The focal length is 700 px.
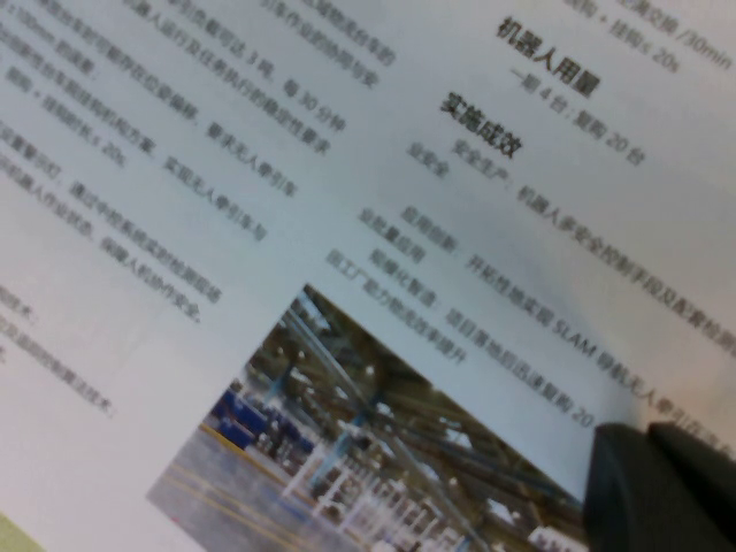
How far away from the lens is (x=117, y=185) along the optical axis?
0.14 meters

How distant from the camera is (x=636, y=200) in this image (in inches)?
4.96

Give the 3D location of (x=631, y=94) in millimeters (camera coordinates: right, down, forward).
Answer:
(48, -35, 126)

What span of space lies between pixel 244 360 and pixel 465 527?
0.05 metres

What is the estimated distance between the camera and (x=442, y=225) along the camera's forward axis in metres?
0.13

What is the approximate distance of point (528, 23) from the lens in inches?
5.07

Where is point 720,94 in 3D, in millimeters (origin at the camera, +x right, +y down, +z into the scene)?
(62, -34, 124)

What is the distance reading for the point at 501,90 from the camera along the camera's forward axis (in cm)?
13.0

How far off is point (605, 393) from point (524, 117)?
0.05 m

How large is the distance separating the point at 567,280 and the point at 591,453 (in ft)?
0.10

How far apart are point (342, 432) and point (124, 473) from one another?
1.81 inches

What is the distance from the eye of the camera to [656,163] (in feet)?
0.41

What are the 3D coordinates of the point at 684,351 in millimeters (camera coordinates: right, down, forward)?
(57, 11, 125)

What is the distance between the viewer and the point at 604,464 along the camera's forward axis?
11.0 cm

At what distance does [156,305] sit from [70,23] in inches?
2.36

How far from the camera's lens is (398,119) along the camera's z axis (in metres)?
0.13

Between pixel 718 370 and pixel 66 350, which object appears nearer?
pixel 718 370

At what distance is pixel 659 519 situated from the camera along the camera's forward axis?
0.281 ft

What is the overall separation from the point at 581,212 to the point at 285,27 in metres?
0.07
